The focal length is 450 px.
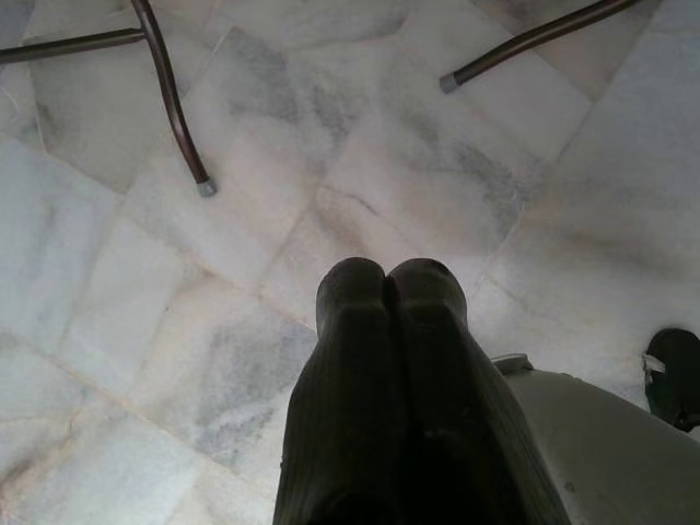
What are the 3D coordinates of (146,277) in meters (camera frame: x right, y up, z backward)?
(-0.316, -0.023, -0.669)

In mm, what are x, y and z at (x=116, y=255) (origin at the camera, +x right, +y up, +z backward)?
(-366, 10, -677)

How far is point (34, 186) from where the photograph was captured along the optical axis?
2.310 feet

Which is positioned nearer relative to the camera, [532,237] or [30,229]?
[532,237]

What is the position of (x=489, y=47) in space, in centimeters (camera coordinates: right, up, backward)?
(19.7, 30.9, -63.0)

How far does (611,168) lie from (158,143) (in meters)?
0.665

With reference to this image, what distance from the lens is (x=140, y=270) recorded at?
2.200 ft

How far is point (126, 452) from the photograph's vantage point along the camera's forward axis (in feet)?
2.151

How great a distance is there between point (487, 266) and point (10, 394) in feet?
2.474

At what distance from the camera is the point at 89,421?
666 millimetres

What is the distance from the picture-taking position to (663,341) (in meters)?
0.574

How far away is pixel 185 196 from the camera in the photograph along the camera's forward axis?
0.668 metres

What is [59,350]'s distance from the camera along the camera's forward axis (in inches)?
26.75

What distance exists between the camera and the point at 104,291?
0.676m

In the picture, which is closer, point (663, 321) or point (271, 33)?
point (663, 321)

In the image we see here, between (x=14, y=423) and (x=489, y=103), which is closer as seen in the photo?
(x=489, y=103)

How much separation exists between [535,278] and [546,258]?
1.22 inches

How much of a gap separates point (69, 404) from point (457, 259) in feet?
2.053

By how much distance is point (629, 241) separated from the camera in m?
0.590

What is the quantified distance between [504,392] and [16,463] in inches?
34.12

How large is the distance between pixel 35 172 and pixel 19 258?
14.2 centimetres
